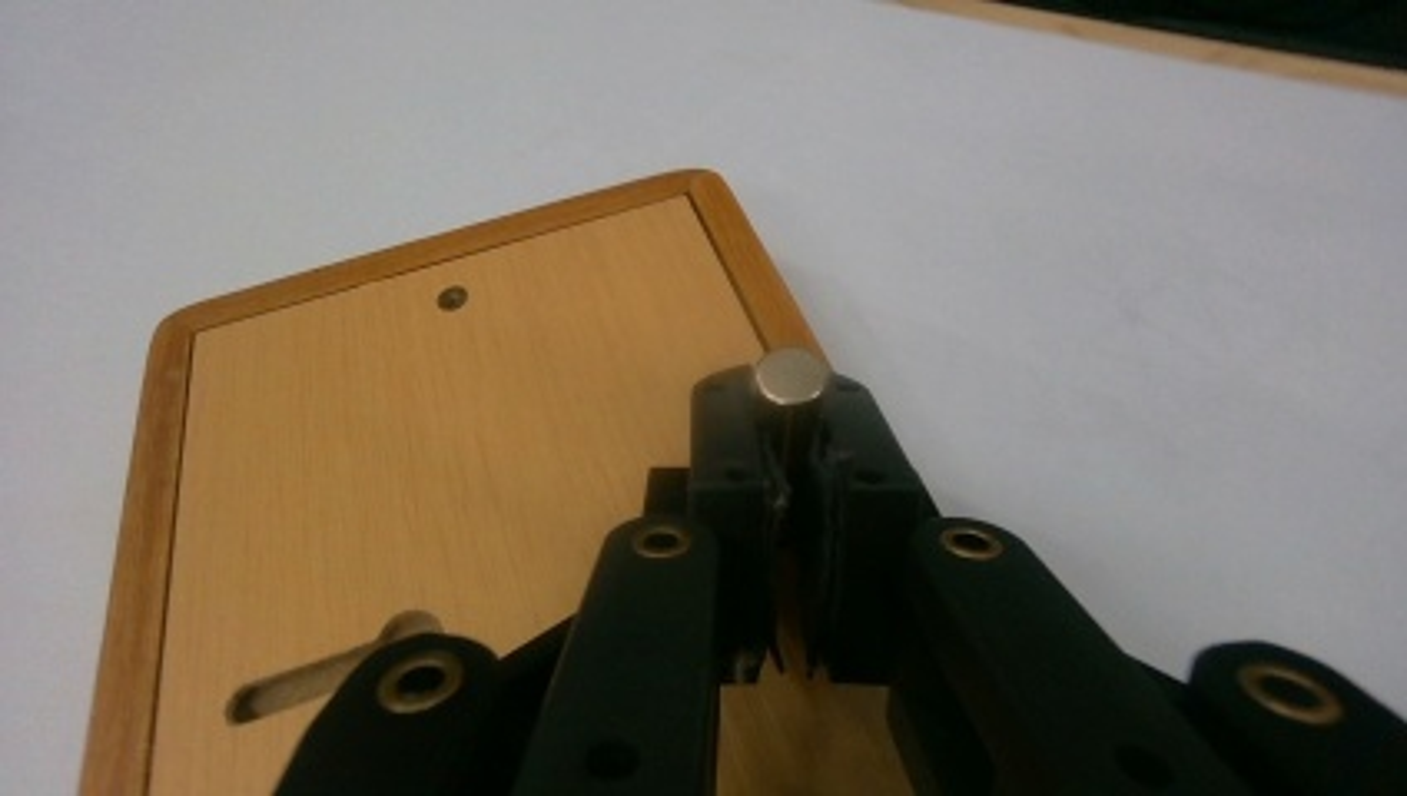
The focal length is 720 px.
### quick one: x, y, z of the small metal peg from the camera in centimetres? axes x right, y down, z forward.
(1.1, -0.2, 8.8)

